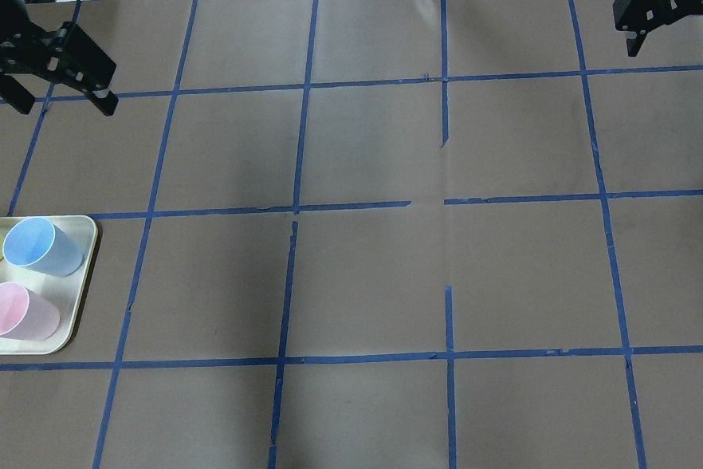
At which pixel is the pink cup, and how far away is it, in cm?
(9, 309), 81.0 cm
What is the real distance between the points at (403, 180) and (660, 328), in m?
0.443
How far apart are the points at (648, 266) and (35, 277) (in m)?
0.937
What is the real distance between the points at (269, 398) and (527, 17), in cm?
78.1
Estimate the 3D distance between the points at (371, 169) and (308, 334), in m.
0.281
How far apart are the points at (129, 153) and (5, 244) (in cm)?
22.9
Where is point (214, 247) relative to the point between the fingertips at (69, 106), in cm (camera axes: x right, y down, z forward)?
2.2, 16.3, 31.2
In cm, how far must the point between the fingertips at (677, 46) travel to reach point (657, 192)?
35.8
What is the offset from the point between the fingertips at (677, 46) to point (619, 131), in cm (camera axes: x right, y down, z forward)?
6.3, 3.2, 36.3
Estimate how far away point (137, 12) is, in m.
1.093
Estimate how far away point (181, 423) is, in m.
0.767
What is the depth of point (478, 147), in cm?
91.9
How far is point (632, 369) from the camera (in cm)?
76.6
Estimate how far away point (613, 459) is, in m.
0.718
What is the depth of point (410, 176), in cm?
90.6
